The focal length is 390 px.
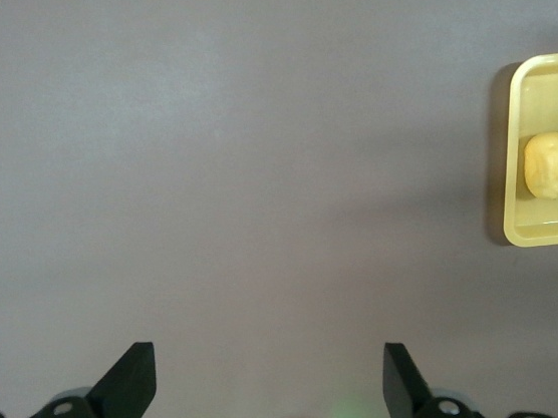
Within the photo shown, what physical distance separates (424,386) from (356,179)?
45.5cm

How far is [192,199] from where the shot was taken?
56.9 centimetres

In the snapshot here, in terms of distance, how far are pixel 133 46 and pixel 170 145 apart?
13.4 centimetres

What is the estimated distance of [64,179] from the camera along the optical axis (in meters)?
0.569

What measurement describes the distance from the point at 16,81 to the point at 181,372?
49.1 centimetres

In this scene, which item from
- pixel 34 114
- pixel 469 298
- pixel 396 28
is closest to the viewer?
pixel 396 28

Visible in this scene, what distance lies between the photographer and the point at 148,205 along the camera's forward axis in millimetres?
573

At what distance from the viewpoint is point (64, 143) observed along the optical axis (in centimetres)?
55.6

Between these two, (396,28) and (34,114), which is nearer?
(396,28)

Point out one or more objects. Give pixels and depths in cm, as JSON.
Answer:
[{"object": "potato", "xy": [551, 163], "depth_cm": 49.7}]

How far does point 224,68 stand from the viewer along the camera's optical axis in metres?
0.525

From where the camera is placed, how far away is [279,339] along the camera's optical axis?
61.7cm

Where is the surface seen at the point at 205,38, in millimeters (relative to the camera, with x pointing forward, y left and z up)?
(517, 96, 222)

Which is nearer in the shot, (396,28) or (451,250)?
(396,28)

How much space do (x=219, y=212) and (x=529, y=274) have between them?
1.580ft

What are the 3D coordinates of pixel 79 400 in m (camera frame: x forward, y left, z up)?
(0.110, 0.056, -0.054)

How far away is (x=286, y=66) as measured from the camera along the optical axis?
522 mm

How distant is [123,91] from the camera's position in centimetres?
53.6
